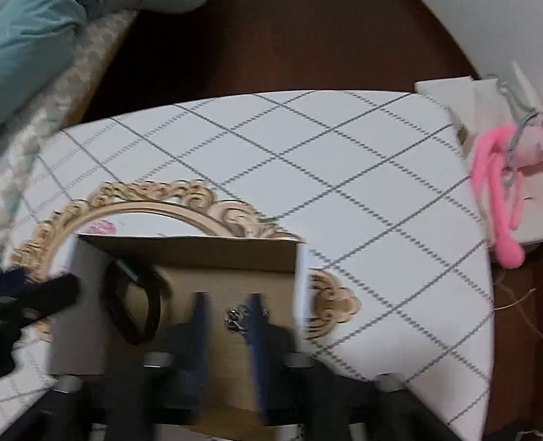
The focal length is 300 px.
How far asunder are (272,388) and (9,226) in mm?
463

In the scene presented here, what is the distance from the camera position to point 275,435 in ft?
0.455

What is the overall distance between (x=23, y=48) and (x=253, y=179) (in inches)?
18.15

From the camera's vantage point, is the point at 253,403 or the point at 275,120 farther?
the point at 275,120

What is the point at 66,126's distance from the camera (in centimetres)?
43.3

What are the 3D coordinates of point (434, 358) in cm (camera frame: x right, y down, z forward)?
(13.2, 10.5, 19.1)

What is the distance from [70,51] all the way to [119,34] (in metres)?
0.198

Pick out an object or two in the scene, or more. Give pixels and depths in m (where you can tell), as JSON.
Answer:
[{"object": "pink plush toy", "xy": [533, 150]}, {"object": "box", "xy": [75, 324], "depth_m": 0.187}]

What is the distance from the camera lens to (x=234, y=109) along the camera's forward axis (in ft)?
1.015

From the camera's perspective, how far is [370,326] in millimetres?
209

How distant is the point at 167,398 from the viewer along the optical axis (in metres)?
0.064

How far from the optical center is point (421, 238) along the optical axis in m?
0.229

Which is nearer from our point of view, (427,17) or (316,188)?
(316,188)

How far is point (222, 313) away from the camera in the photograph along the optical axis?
0.739 ft

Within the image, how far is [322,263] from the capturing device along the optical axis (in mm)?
234

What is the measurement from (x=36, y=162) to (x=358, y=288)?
458 millimetres

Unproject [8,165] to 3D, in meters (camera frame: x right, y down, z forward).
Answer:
(-0.413, -0.094, 0.330)

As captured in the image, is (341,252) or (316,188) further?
(316,188)
